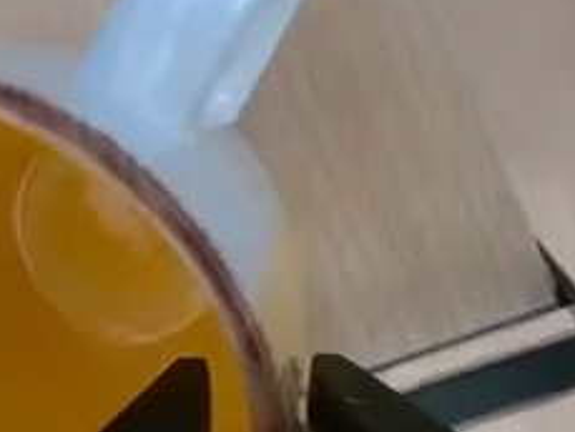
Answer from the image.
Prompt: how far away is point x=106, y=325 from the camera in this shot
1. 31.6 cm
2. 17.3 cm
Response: 2.

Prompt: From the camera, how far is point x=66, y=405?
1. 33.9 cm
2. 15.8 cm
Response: 2.

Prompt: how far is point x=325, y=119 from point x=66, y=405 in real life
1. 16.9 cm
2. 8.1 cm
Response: 2.

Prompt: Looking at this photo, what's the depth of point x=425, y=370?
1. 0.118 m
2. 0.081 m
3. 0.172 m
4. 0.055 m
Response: 3.

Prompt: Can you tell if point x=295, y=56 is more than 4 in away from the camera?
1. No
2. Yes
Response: 2.

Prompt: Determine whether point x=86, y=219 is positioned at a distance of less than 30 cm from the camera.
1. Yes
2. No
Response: 1.

